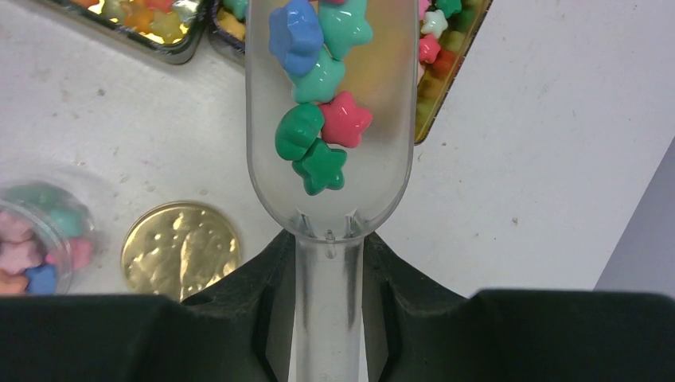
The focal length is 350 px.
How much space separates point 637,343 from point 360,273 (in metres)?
0.102

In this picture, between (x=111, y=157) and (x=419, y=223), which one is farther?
(x=419, y=223)

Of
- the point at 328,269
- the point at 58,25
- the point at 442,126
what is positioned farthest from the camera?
the point at 442,126

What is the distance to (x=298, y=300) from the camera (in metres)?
0.129

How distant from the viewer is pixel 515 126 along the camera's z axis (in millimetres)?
355

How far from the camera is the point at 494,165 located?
353 millimetres

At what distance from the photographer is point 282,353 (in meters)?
0.091

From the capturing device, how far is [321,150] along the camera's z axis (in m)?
0.112

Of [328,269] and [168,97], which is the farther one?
[168,97]

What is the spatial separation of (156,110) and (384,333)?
0.236m

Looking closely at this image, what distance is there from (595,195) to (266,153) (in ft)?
1.471

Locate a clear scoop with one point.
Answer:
(328, 219)

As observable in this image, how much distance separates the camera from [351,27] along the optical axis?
0.353 feet

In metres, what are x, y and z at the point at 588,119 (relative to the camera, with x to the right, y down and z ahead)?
(0.290, -0.081, 0.390)

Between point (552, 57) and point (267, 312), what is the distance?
0.413 metres

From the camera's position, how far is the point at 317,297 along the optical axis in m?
0.126

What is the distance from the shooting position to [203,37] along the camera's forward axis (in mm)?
244

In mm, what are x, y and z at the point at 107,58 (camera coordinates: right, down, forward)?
(-151, -88, 227)
